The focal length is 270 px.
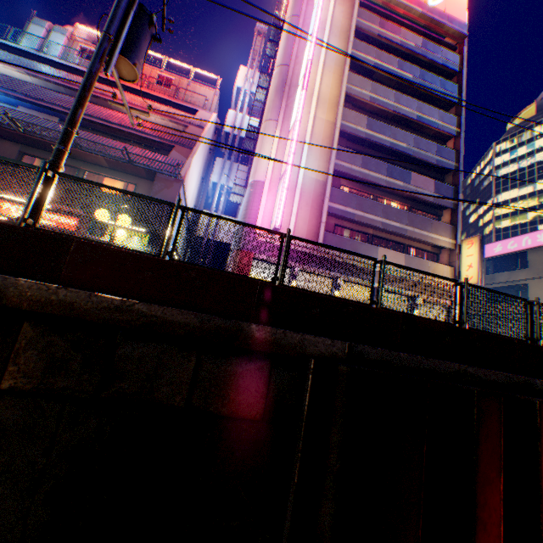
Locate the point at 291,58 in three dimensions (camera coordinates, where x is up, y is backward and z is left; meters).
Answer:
(14.52, -18.55, -1.36)

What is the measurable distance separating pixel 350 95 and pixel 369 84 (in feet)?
6.33

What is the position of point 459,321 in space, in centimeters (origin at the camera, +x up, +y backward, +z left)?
(-120, -645, -446)

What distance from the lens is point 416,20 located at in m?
22.5

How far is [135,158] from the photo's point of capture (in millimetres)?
14617

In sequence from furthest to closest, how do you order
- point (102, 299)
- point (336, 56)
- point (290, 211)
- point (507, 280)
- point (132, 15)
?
point (507, 280) > point (336, 56) > point (290, 211) > point (132, 15) > point (102, 299)

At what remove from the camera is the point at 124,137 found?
56.9 feet

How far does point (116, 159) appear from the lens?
45.6ft

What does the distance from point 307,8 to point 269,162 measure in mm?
13494

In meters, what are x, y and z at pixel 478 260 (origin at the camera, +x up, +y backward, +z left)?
(0.73, -17.38, -13.28)

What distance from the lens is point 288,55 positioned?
18922 millimetres

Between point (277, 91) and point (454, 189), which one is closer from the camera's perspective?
point (277, 91)

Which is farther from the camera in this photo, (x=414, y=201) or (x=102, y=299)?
(x=414, y=201)

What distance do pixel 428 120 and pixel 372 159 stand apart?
21.7 feet

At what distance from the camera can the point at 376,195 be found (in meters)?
20.2

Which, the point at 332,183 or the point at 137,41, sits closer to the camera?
the point at 137,41

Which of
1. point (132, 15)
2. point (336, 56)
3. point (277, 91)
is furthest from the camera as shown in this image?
point (336, 56)

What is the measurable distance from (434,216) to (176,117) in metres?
21.1

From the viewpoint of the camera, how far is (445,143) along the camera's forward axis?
74.9ft

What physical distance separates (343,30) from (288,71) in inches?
260

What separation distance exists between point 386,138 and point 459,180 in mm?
6515

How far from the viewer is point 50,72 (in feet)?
60.4

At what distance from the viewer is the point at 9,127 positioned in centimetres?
1316
